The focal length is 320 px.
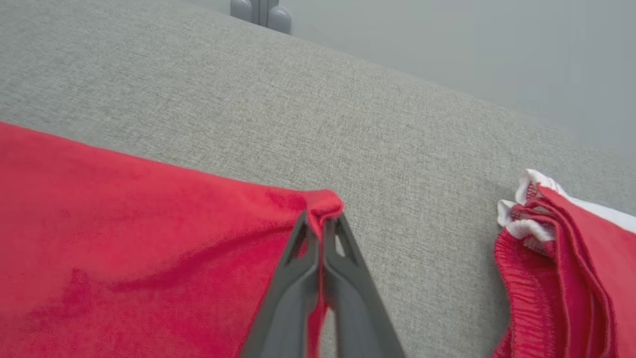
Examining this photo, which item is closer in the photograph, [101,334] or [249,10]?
[101,334]

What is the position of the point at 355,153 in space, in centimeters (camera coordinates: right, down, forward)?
(2.2, -1.5, 19.8)

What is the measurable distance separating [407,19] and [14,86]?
1.600 ft

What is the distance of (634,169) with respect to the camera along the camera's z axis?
277 mm

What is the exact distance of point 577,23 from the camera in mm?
436

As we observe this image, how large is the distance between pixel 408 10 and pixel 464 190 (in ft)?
1.273

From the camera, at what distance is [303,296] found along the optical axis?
70 mm

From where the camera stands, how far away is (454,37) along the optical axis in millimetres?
497

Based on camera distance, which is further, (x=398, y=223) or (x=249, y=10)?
(x=249, y=10)

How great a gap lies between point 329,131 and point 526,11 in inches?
16.47

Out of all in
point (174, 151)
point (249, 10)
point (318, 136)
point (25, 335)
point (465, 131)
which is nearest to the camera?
point (25, 335)

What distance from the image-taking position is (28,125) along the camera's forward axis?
0.158m

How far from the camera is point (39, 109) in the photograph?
166 mm

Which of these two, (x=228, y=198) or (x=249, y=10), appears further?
(x=249, y=10)

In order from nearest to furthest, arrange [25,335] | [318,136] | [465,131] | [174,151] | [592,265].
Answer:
[25,335] → [592,265] → [174,151] → [318,136] → [465,131]

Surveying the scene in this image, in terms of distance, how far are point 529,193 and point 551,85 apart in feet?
1.433

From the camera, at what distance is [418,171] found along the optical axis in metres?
0.202

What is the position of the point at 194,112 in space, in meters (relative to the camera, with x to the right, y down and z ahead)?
(-0.073, -0.039, 0.188)

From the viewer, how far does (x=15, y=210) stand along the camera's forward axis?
125mm

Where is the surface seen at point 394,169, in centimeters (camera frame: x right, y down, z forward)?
(4.7, -0.6, 19.7)

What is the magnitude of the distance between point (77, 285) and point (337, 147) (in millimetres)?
145

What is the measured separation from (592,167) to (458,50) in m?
0.317

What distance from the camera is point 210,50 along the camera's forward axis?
0.230 m
